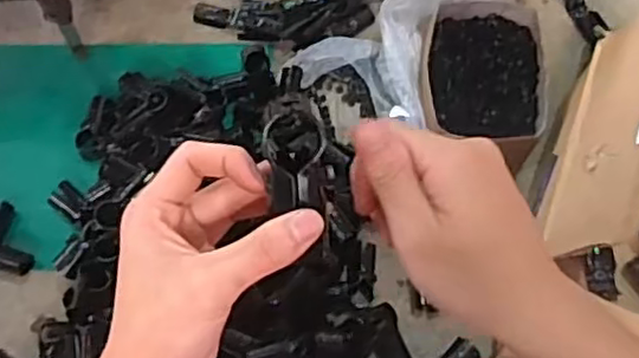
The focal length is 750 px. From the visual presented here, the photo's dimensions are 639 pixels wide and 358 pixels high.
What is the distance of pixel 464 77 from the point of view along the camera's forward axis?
0.988 meters

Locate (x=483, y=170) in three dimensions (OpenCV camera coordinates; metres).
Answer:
(0.081, -0.004, 0.373)

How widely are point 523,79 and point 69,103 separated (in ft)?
2.001

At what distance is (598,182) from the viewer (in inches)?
30.67

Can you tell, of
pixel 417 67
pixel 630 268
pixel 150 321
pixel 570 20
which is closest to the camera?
pixel 150 321

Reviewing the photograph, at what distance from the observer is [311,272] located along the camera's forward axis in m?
0.841

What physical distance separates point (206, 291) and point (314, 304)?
0.500 meters

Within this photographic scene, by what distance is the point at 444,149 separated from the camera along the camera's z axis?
1.209 ft

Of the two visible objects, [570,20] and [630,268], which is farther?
[570,20]

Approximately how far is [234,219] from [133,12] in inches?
27.71

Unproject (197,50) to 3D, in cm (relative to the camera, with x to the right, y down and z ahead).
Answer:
(-17.0, -17.9, 102.0)

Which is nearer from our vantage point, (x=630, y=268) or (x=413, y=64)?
(x=630, y=268)

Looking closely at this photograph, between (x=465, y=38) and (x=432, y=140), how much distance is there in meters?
0.655

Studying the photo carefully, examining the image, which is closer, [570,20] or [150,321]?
[150,321]

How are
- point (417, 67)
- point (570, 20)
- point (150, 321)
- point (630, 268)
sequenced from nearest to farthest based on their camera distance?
1. point (150, 321)
2. point (630, 268)
3. point (417, 67)
4. point (570, 20)

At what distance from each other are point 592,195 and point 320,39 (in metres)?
0.416

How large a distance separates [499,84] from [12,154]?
0.649 metres

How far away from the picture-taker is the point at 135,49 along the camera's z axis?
3.348 feet

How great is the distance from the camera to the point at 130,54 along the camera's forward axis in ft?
3.353

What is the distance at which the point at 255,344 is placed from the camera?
0.806 m

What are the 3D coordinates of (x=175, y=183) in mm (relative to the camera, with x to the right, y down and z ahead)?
(-74, 2, 381)

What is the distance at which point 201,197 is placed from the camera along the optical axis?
15.46 inches

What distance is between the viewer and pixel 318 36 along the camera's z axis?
3.308 feet
